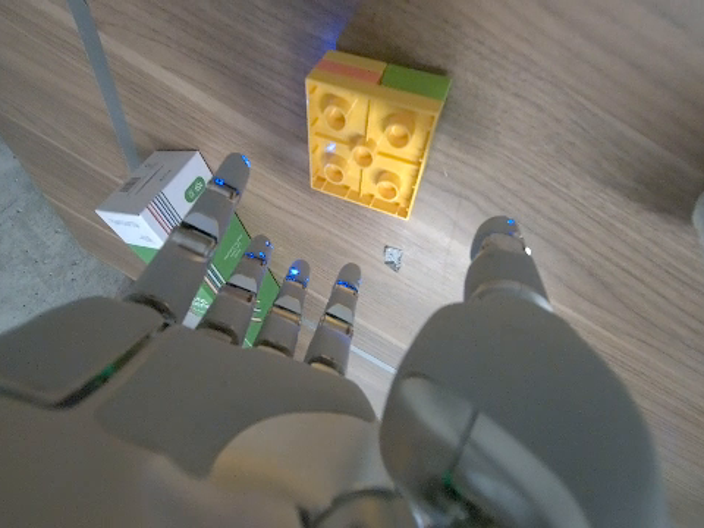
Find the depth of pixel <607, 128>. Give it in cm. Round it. About 16 centimeters from the camera.
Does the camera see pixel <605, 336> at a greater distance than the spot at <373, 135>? Yep.
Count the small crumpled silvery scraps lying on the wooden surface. There is one small silvery scrap.
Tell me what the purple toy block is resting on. The block is mostly yellow, not purple; it's on a wood-grain surface.
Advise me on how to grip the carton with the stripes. Hold it gently by opposite sides to avoid crushing it.
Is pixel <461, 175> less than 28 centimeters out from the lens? Yep.
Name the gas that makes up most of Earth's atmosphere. Nitrogen.
